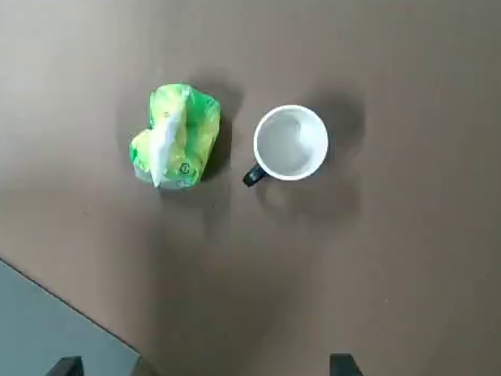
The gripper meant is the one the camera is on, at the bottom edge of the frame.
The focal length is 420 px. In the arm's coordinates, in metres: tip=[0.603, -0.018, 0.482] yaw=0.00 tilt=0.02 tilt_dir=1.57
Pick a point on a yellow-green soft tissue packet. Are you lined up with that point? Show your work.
Yellow-green soft tissue packet: pixel (171, 151)
Going straight down, the gripper lands at: (229, 217)
Gap right in the picture ~ -0.073 m
Gap up in the picture ~ 0.095 m
Picture right, in the arm's axes = (cos(yaw), sin(yaw)) = (cos(0.00), sin(0.00)) = (1.000, 0.000)
Picture up, in the arm's axes = (-sin(yaw), cos(yaw)) = (0.000, 1.000)
Move = gap right * picture right + gap up * picture up = -0.073 * (1.000, 0.000) + 0.095 * (0.000, 1.000) = (-0.073, 0.095) m
New position = tip + move = (0.603, -0.018) + (-0.073, 0.095) = (0.530, 0.077) m
Distance to move = sqrt((-0.073)**2 + 0.095**2) = 0.120 m
Lined up (within 0.02 m)? 0.120 >= 0.02, so no
